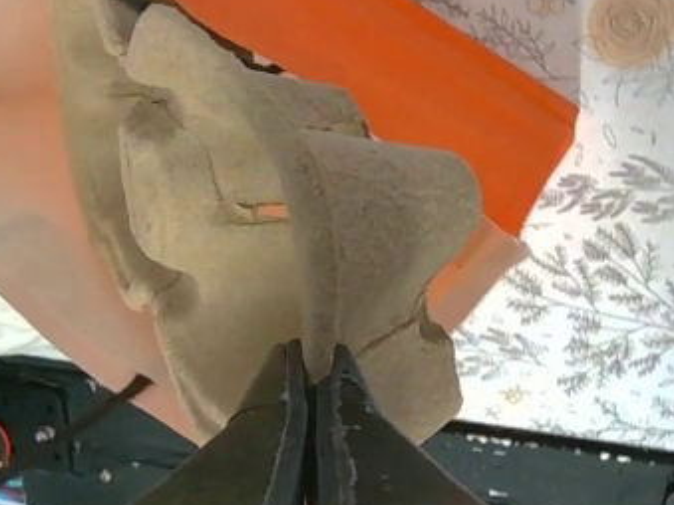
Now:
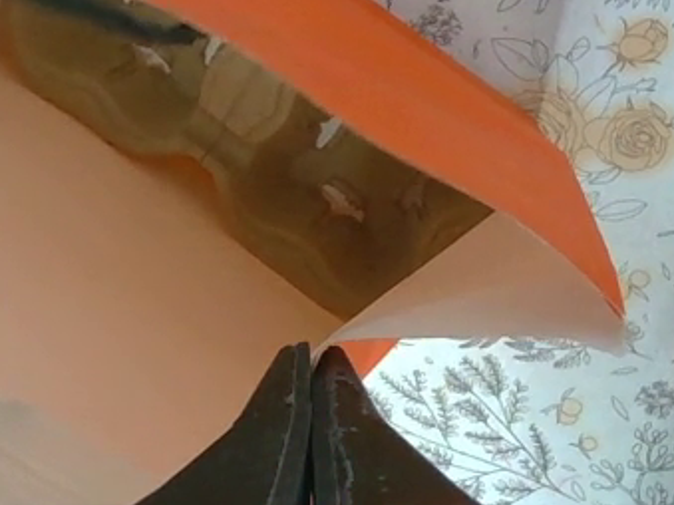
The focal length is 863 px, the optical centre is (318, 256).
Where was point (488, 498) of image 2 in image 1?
[638, 354]
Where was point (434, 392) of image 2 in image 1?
[575, 264]
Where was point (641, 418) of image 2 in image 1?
out of view
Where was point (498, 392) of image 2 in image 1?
[632, 255]
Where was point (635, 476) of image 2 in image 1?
out of view
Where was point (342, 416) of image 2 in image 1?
on the gripper
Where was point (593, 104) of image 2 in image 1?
out of view
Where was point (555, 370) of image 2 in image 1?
out of view
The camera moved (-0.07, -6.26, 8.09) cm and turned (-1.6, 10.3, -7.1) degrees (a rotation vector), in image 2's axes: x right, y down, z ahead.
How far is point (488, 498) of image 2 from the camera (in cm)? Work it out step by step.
Match in image 1: (638, 354)
Lens distortion: small
Corrected for the turn = (638, 354) rotated by (1.6, -10.3, 7.1) degrees = (458, 353)
Parallax in y = 353 − 498 = -145 px
Pixels from centre = 353 − 256 = 97 px
Depth = (focal length × move down − pixels from centre × move ahead) ÷ parallax = (863 × (-6.26) − 97 × 8.09) ÷ (-145) = (-5402.38 − 784.73) ÷ (-145) = -6187.11 ÷ (-145) = 42.7 cm
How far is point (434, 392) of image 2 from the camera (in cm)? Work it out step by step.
Match in image 1: (575, 264)
Lens distortion: small
Corrected for the turn = (575, 264) rotated by (1.6, -10.3, 7.1) degrees = (412, 261)
Parallax in y = 261 − 392 = -131 px
Pixels from centre = 261 − 256 = 5 px
Depth = (focal length × move down − pixels from centre × move ahead) ÷ parallax = (863 × (-6.26) − 5 × 8.09) ÷ (-131) = (-5402.38 − 40.45) ÷ (-131) = -5442.83 ÷ (-131) = 41.5 cm
